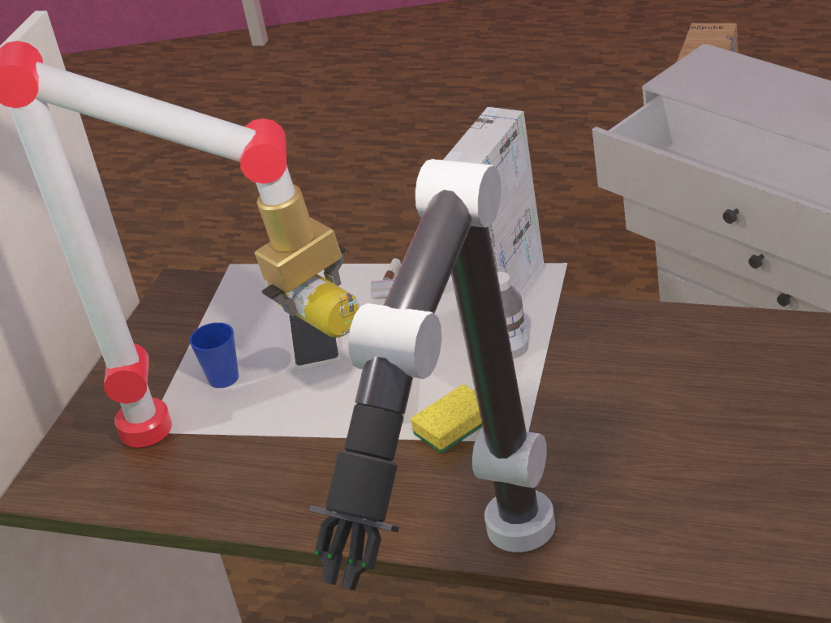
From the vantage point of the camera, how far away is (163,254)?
4452 mm

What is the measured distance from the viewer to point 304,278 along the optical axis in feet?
7.29

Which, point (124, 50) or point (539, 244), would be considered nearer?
point (539, 244)

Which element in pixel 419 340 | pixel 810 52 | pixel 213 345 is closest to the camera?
pixel 419 340

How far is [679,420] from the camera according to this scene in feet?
7.35

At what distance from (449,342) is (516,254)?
16.6cm

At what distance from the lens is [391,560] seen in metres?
2.11

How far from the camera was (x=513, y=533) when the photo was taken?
2068 mm

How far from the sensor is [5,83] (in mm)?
2016

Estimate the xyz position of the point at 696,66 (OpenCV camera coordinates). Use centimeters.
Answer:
(57.2, -49.9, 333.8)

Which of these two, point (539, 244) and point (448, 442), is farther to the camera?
point (539, 244)

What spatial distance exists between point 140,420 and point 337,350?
0.31 meters

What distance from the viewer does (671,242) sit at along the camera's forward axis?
3.34 m

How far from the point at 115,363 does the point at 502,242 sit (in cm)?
58.5

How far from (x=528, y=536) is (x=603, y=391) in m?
0.32

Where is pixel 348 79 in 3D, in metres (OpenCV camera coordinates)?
(-0.207, -0.717, 5.078)

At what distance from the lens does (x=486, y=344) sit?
1.89 metres
